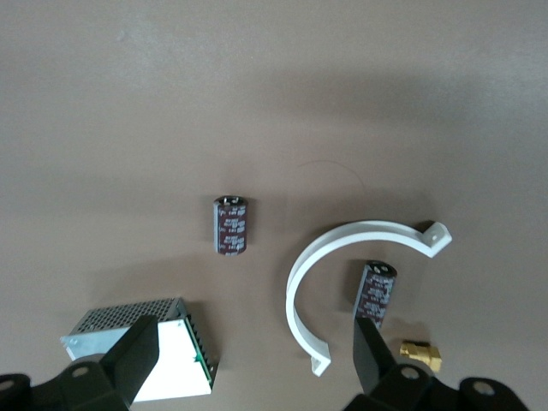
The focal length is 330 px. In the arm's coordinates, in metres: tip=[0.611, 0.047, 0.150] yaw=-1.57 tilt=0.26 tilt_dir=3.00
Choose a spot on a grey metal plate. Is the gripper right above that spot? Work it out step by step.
Grey metal plate: at (181, 364)
Spot straight below the gripper: (271, 220)
Offset right in the image: about -0.092 m
Offset up in the image: about -0.141 m
Image right, in the arm's axes = (cos(yaw), sin(yaw)) = (cos(-1.57), sin(-1.57)) = (0.001, -1.000)
Image up, in the arm's axes = (-sin(yaw), cos(yaw)) = (1.000, 0.001)
Move = offset right * image right + offset up * image up = -0.092 * (0.001, -1.000) + (-0.141) * (1.000, 0.001) = (-0.141, 0.092) m
Target = tip + move = (0.611, 0.047) + (-0.141, 0.092) = (0.470, 0.139) m
Distance to move = sqrt((-0.141)^2 + 0.092^2) = 0.168 m
Lined up (within 0.02 m)? 0.168 >= 0.02, so no
